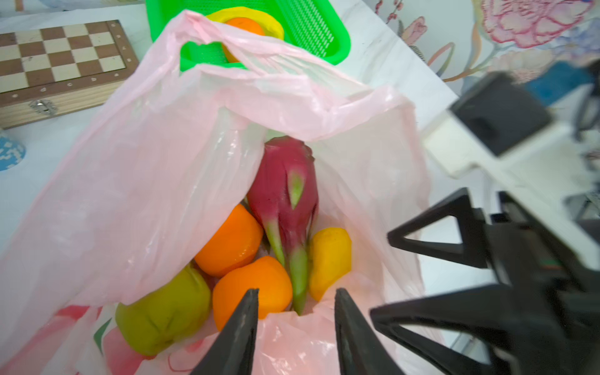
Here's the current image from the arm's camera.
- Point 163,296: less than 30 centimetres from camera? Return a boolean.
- true
